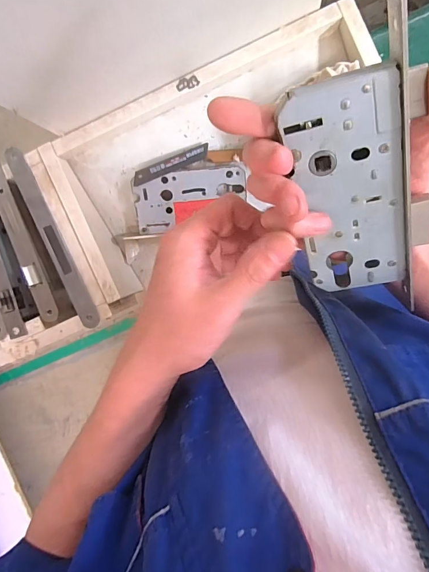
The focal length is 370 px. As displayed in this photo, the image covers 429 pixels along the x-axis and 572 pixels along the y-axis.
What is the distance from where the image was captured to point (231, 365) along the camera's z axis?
1.013 feet

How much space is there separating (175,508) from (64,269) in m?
0.316

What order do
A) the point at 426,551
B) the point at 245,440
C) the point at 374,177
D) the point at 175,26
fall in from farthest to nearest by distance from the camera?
the point at 175,26 → the point at 245,440 → the point at 374,177 → the point at 426,551

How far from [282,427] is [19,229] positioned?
38.6cm

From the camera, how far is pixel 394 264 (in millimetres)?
239

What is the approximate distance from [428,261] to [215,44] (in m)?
0.312

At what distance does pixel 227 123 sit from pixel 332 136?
0.183 ft

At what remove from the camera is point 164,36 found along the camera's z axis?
33.6 centimetres

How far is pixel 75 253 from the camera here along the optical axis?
1.495 ft

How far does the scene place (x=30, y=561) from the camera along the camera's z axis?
0.300 metres

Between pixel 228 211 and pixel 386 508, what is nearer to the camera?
pixel 386 508

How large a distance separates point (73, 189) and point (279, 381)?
1.148ft

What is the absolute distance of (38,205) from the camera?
455 millimetres

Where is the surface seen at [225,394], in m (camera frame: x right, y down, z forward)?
(0.009, 0.074, 0.267)

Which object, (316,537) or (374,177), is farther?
(374,177)

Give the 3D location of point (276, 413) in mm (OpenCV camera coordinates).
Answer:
(42, 84, 255)

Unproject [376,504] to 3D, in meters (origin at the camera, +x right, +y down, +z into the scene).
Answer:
(0.079, 0.104, 0.184)

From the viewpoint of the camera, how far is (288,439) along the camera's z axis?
0.760ft

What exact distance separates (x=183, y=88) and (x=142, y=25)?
110 millimetres

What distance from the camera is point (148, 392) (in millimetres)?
258

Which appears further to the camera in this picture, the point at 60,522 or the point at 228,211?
the point at 60,522

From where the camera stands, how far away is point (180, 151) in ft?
1.500

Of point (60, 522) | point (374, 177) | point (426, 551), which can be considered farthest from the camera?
point (60, 522)
